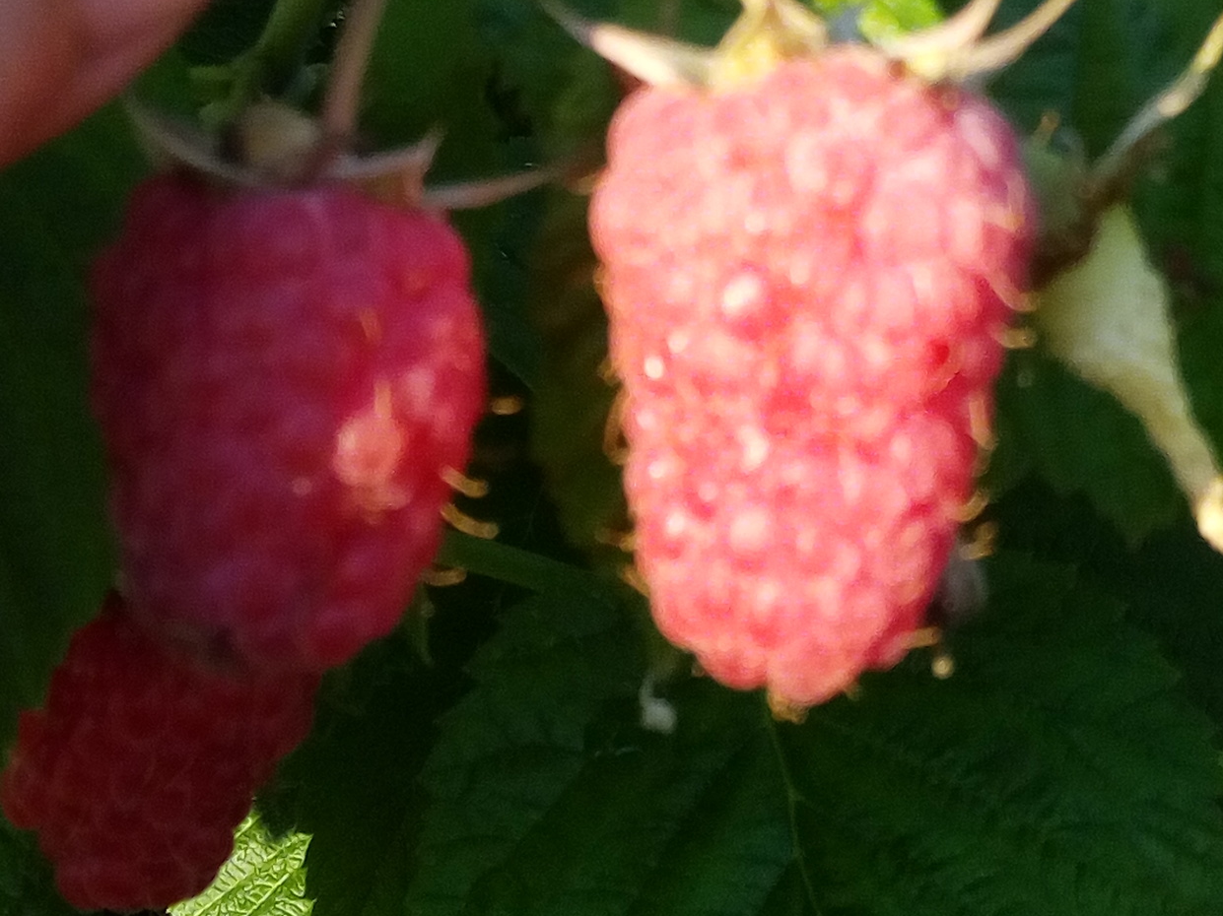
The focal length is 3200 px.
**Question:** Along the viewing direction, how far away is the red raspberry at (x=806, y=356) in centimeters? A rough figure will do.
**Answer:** about 13 centimeters

